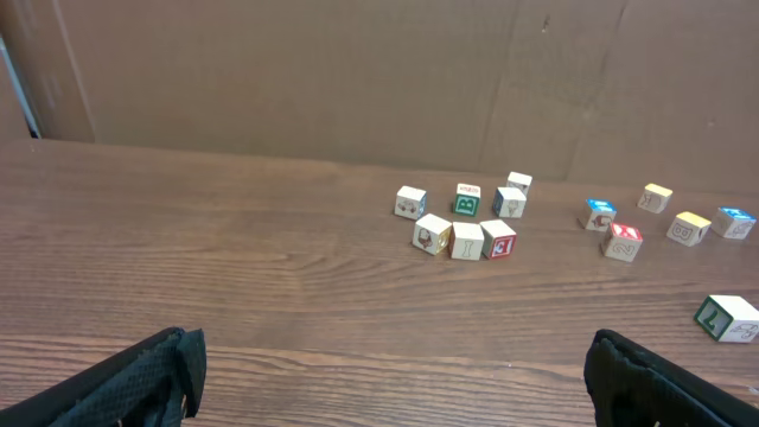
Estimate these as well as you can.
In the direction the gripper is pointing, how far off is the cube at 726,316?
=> 19.1 centimeters forward.
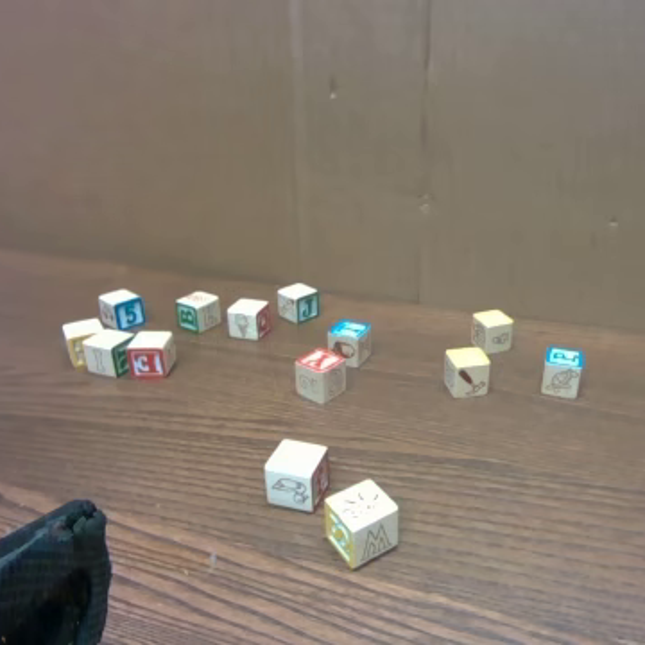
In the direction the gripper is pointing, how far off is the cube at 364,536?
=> 16.3 centimeters forward.
